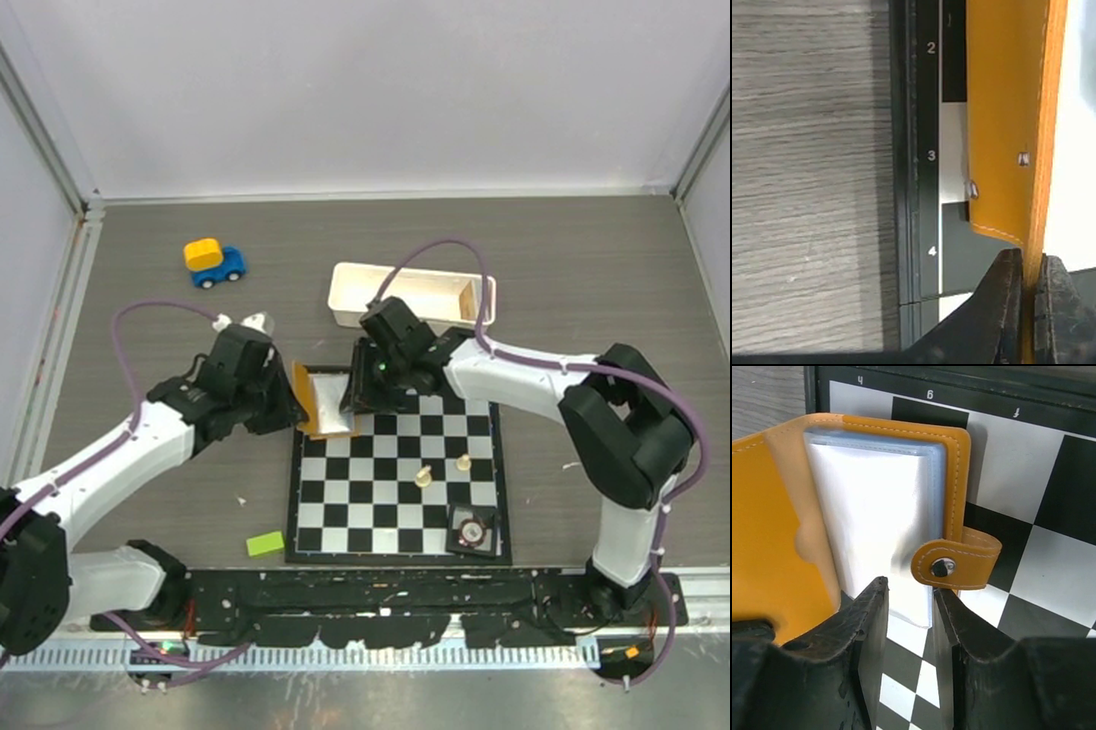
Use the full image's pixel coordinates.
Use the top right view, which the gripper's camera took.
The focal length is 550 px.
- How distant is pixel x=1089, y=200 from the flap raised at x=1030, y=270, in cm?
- 10.7 centimeters
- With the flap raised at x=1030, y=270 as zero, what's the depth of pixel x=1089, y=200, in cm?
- 9.7 centimeters
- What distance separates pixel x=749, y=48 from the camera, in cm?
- 18.7 centimeters
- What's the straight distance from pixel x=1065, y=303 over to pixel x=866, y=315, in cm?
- 13.6 centimeters
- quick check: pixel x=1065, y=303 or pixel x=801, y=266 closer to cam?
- pixel x=1065, y=303
